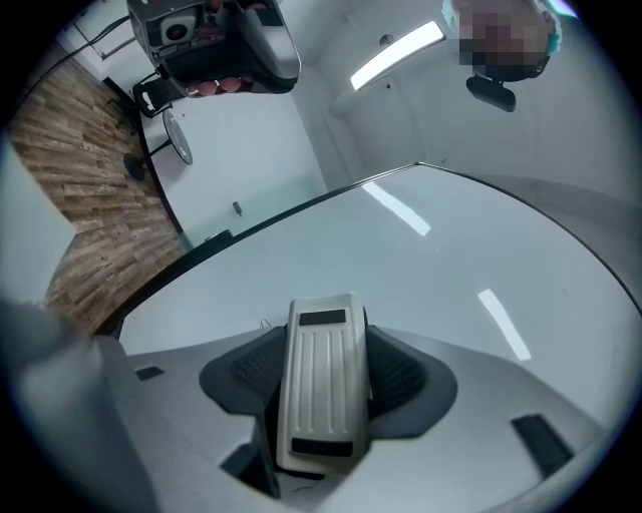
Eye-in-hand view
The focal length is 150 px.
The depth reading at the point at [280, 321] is 130 mm.
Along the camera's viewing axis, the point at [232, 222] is 1919 mm out.
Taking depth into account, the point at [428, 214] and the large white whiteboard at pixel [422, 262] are 104 mm apart.
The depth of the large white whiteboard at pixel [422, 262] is 145 mm.
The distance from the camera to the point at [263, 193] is 2019 mm.
